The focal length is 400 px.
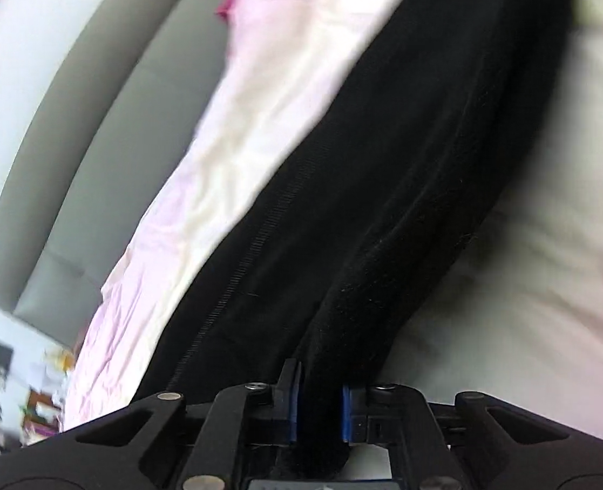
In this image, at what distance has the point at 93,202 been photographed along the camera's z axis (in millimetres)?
1077

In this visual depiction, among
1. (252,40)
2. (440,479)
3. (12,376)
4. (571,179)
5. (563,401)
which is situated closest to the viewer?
(440,479)

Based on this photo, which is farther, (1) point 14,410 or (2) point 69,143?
(1) point 14,410

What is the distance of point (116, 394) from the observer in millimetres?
631

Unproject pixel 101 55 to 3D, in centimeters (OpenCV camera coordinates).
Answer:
(-59.7, -57.1, 100.2)

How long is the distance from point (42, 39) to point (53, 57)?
0.084m

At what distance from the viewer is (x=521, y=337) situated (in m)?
0.146

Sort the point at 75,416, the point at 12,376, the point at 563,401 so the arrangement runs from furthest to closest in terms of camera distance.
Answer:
1. the point at 12,376
2. the point at 75,416
3. the point at 563,401

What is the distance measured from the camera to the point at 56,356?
134.9cm

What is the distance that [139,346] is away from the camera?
0.610 metres

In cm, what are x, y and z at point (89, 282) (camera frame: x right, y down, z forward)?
(-65.3, 10.5, 112.0)

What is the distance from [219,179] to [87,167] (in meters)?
0.766

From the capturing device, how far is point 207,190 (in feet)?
1.772

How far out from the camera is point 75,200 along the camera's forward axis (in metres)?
1.077

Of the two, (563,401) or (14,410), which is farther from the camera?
(14,410)

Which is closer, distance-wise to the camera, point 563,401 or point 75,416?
point 563,401

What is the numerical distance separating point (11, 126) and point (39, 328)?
2.311ft

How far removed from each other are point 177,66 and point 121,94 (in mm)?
182

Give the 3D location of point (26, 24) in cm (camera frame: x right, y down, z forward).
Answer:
(-92.7, -75.4, 96.7)

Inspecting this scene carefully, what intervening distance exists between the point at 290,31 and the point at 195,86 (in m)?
0.567

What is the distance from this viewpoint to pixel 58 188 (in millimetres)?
1077

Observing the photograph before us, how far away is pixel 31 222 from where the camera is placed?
1086mm

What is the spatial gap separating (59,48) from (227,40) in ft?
1.990
